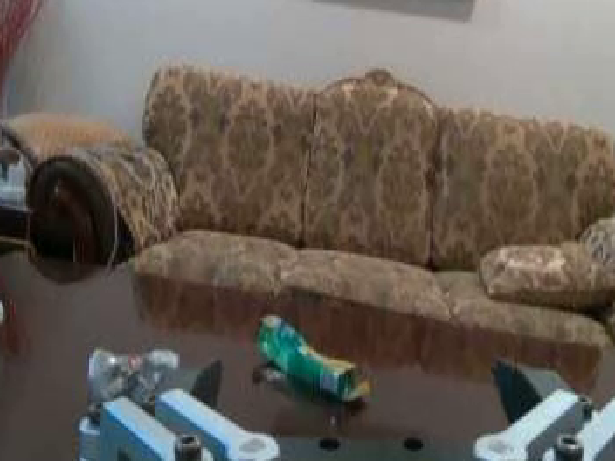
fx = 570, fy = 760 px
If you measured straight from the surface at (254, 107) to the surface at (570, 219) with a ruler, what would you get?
137.1 centimetres
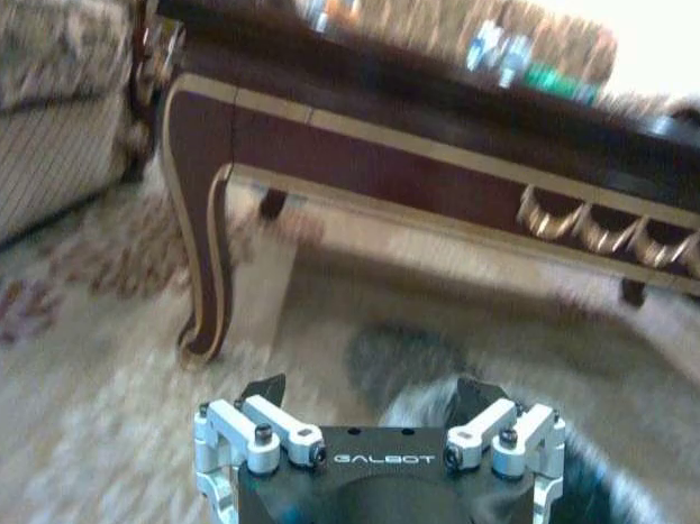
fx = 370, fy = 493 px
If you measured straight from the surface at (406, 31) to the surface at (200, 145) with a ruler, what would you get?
189.6 centimetres
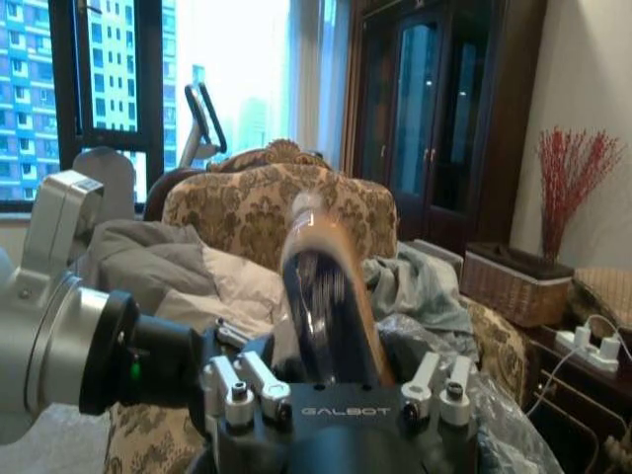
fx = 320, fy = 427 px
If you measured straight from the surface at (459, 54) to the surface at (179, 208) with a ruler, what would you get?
209.9 centimetres
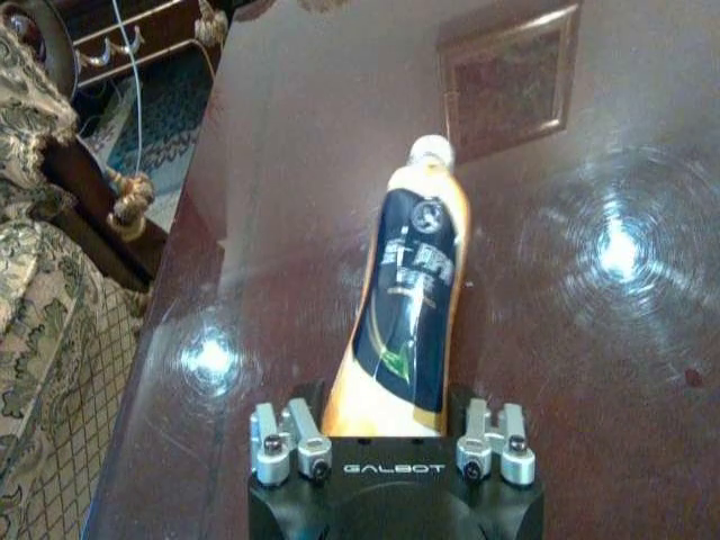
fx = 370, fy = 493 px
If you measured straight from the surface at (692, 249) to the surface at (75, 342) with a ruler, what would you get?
80.6 centimetres
